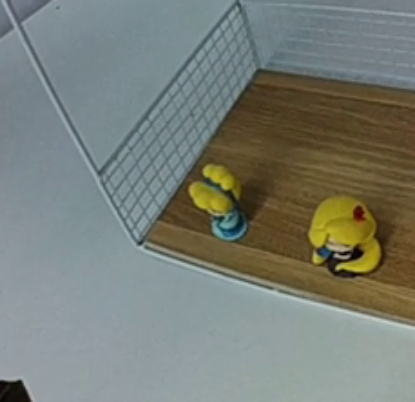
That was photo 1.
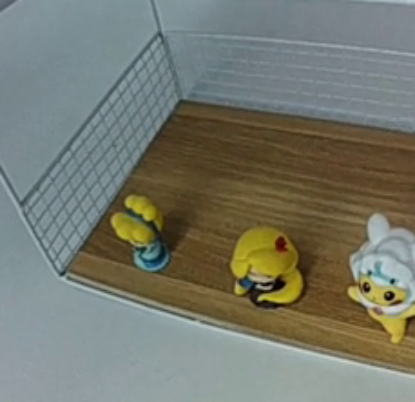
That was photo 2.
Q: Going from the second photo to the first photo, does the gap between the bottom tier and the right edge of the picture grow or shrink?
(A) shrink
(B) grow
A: (A) shrink
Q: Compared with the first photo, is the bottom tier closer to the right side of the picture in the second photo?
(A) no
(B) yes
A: (A) no
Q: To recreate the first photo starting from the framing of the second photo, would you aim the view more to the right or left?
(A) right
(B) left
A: (B) left
